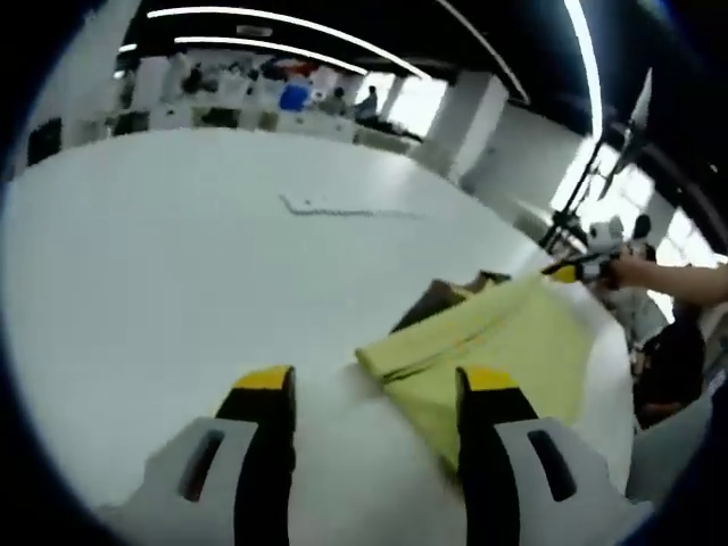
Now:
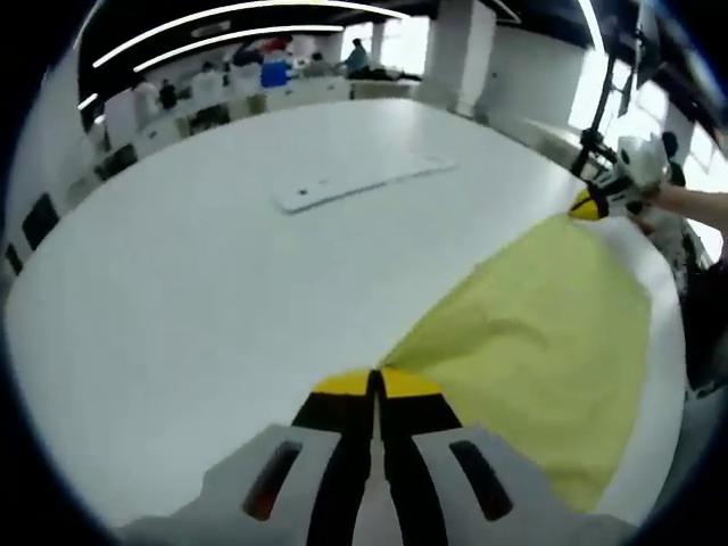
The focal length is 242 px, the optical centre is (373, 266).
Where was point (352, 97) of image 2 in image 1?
[355, 141]
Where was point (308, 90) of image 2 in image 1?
[318, 124]
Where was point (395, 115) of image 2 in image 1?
[390, 166]
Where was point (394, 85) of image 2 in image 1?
[395, 140]
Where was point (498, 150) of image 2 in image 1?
[475, 214]
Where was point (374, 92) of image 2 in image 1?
[376, 143]
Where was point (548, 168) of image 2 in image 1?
[517, 237]
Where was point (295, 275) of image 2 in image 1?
[290, 255]
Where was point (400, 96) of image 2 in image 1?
[399, 152]
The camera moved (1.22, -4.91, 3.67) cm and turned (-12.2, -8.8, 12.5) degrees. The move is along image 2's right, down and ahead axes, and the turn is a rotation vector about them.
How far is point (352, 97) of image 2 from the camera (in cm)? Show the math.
In image 1: (355, 141)
Lens distortion: too large to triangulate
Depth by eye: about 193.8 cm
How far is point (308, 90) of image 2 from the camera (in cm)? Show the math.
In image 1: (318, 124)
Lens distortion: too large to triangulate
Depth by eye: about 162.7 cm
